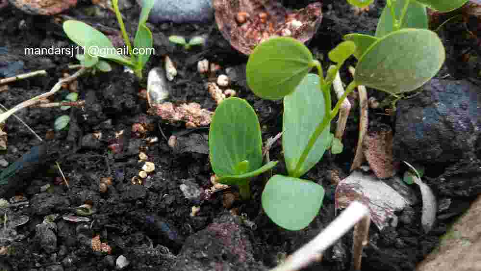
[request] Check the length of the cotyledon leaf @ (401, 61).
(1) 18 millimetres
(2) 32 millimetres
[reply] (1)
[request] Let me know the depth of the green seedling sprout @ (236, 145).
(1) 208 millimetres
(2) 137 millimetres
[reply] (2)
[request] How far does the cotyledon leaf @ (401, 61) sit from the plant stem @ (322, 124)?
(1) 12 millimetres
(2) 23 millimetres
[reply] (2)
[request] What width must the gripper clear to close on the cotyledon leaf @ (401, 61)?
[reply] 12 millimetres
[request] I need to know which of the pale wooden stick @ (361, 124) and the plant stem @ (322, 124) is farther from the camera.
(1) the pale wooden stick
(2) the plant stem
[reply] (1)
